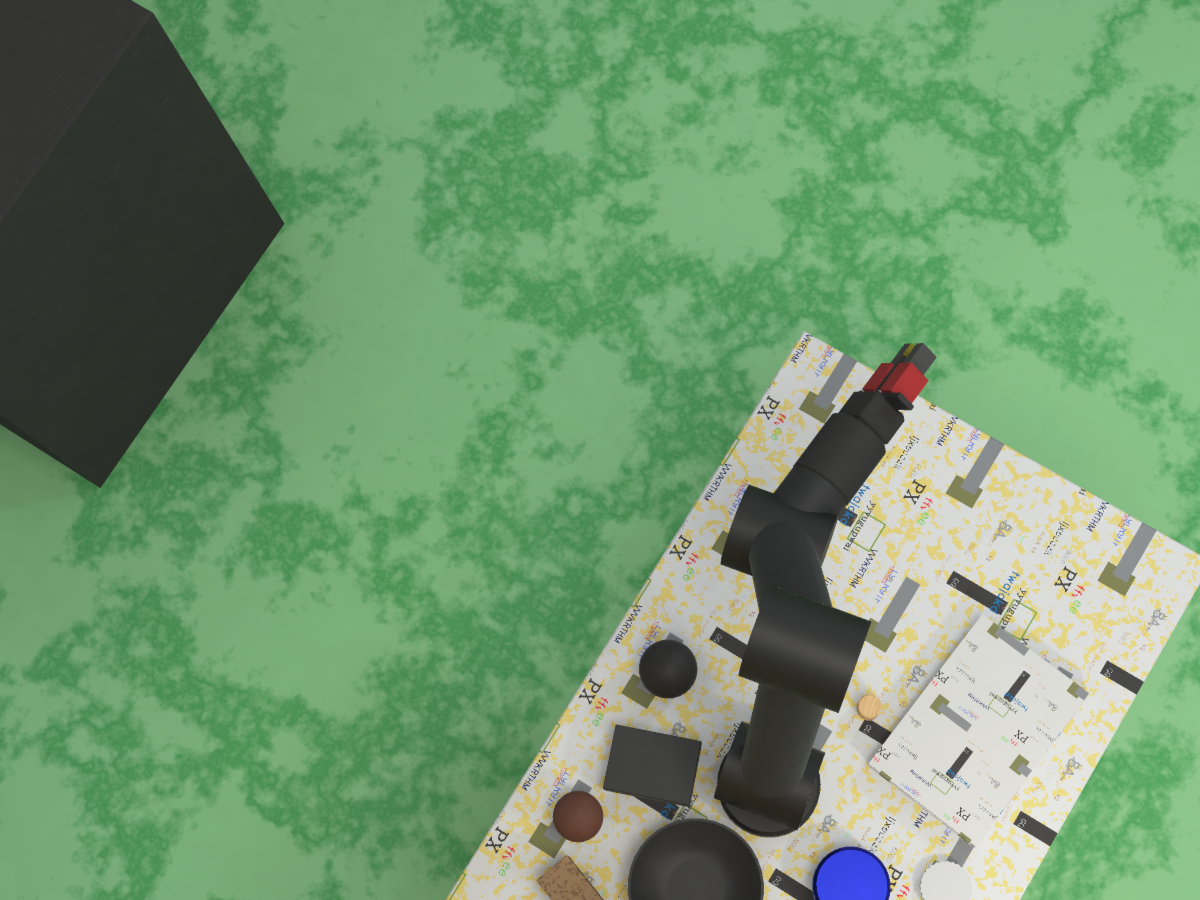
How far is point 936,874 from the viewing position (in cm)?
217.5

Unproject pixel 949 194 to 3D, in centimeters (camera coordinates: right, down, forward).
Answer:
(55.1, -40.2, 309.9)

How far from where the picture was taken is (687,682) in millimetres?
2211

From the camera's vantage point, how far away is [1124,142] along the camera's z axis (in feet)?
10.169

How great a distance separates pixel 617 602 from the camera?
2.971 m

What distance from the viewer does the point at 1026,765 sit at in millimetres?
2187

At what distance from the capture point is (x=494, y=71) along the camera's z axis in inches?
126.46

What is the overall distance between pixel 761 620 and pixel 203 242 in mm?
1490

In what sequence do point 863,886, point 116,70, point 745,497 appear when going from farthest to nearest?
point 116,70
point 863,886
point 745,497

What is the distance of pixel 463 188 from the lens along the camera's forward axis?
3.163m

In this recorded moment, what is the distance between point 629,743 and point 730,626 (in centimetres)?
18.2

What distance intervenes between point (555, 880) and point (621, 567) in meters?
0.865

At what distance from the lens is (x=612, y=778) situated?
221.1cm

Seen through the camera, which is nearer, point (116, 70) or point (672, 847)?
point (672, 847)

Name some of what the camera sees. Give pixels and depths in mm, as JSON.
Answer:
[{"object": "ball", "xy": [668, 669], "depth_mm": 2200}]

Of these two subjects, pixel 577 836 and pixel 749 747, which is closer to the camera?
pixel 749 747

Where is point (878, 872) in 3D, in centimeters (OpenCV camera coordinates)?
(30.5, 46.3, 215.7)

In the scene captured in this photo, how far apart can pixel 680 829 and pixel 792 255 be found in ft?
3.863
